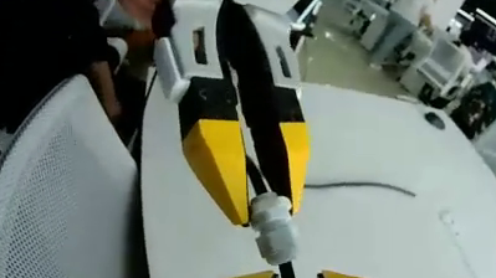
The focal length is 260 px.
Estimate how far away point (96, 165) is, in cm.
24.1
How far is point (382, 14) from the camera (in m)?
3.775
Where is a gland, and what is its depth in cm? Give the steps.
Position in the image: (275, 228)
Edges: (264, 191), (281, 264)
Size in pixels = sqrt((281 - 264)^2 + (264 - 191)^2) = 75 px
Physical size ≈ 3.4 cm
Distance from the camera = focal length * physical size / size in pixels = 260 * 3.4 / 75 = 11.8 cm
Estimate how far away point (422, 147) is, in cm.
72.0
